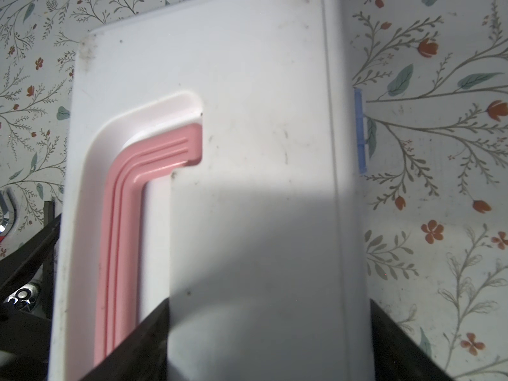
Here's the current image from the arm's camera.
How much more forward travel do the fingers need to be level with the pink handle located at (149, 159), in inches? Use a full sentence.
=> The axial distance from the jaws to the pink handle located at (149, 159) is 1.3 inches.
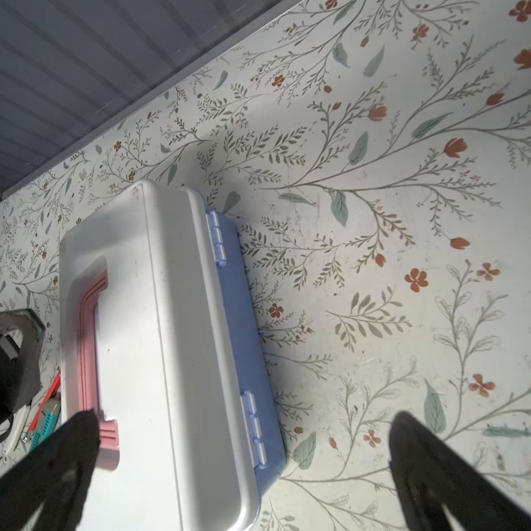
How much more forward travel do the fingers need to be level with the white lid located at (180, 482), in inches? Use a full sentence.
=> The axial distance from the jaws to the white lid located at (180, 482) is 1.7 inches.
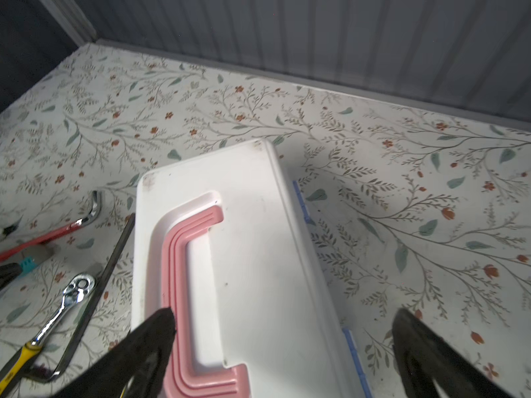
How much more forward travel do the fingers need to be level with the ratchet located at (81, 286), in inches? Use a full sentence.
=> The axial distance from the jaws to the ratchet located at (81, 286) is 5.7 inches.
